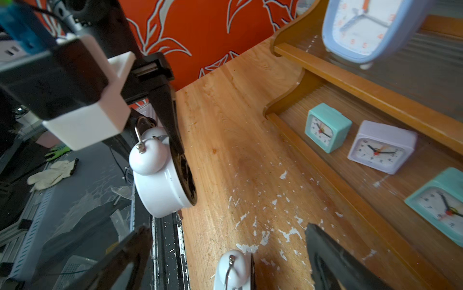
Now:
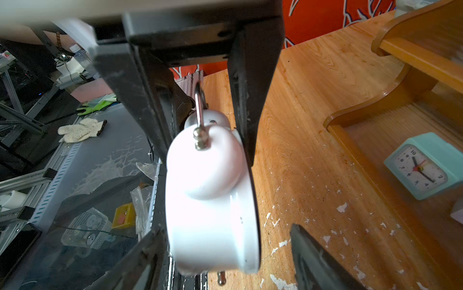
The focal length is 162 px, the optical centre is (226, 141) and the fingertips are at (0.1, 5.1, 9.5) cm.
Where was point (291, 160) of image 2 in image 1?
[243, 150]
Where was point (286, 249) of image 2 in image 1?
[246, 220]
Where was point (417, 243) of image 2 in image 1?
[331, 185]
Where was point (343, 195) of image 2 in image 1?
[283, 165]
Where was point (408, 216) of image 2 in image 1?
[322, 167]
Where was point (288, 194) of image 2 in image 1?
[244, 177]
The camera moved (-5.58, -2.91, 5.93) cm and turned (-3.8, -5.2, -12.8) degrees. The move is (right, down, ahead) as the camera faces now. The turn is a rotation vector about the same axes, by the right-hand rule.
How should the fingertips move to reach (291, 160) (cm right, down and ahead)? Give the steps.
Same point in image 1: (243, 150)
Lens distortion: small
With the camera's turn undone = (243, 150) rotated by (3.8, 5.2, 12.8) degrees = (257, 145)
Disparity in x = 257 - 291 = -34 px
Pixels from centre = 257 - 226 = 31 px
Depth = (focal length * move right - pixels from centre * move ahead) / disparity = (162 * (-5.58) - 31 * 5.93) / (-34) = (-903.96 - 183.83) / (-34) = -1087.79 / (-34) = 32.0 cm
Right of the camera: about 12.9 cm
Down from the camera: about 3.5 cm
Offset = (right, down, depth) - fingertips = (12.9, 3.5, 32.0) - (0.1, 5.1, 9.5) = (12.8, -1.6, 22.5) cm
Between the fingers? no
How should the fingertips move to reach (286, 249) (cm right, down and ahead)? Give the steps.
Same point in image 1: (246, 220)
Lens distortion: small
With the camera's turn undone = (246, 220) rotated by (3.8, 5.2, 12.8) degrees = (244, 212)
Disparity in x = 244 - 286 = -42 px
Pixels from centre = 244 - 226 = 18 px
Depth = (focal length * move right - pixels from centre * move ahead) / disparity = (162 * (-5.58) - 18 * 5.93) / (-42) = (-903.96 - 106.74) / (-42) = -1010.7 / (-42) = 24.1 cm
Right of the camera: about 9.0 cm
Down from the camera: about 15.0 cm
Offset = (right, down, depth) - fingertips = (9.0, 15.0, 24.1) - (0.1, 5.1, 9.5) = (8.9, 9.9, 14.6) cm
Between the fingers? no
